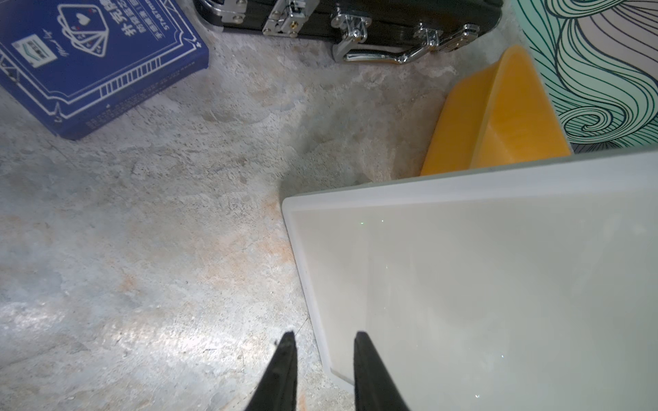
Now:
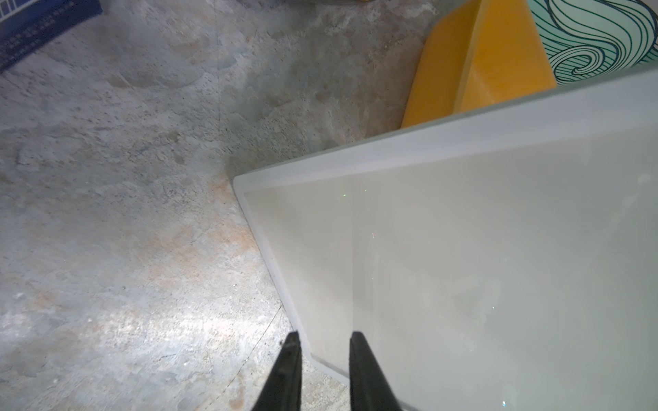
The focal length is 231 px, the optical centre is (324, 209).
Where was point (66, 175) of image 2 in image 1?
[162, 184]
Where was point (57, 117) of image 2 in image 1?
[164, 140]
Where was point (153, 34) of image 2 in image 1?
[238, 83]
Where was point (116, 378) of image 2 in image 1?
[168, 362]
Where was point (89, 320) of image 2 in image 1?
[157, 306]
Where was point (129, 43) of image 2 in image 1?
[221, 89]
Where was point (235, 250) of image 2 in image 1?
[275, 260]
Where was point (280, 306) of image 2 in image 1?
[306, 318]
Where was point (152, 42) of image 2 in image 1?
[237, 89]
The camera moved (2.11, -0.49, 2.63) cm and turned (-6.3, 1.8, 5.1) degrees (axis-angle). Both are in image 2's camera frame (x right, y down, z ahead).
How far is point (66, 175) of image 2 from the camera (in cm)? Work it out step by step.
Match in image 1: (162, 184)
Lens distortion: small
With the camera's turn undone = (162, 184) rotated by (6.3, -1.8, -5.1) degrees = (146, 173)
Parallax in x = 146 - 66 = 80 px
Pixels from centre = 146 - 324 = -178 px
Depth = (focal length * move right - pixels from centre * move ahead) / parallax = (231 * 2.11 - (-178) * 2.63) / 80 = (487.41 - (-468.14)) / 80 = 955.55 / 80 = 11.9 cm
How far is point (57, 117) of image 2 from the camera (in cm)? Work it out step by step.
Match in image 1: (164, 140)
Lens distortion: small
With the camera's turn undone = (164, 140) rotated by (6.3, -1.8, -5.1) degrees = (140, 125)
Parallax in x = 140 - 57 = 83 px
Pixels from centre = 140 - 324 = -184 px
Depth = (focal length * move right - pixels from centre * move ahead) / parallax = (231 * 2.11 - (-184) * 2.63) / 83 = (487.41 - (-483.92)) / 83 = 971.33 / 83 = 11.7 cm
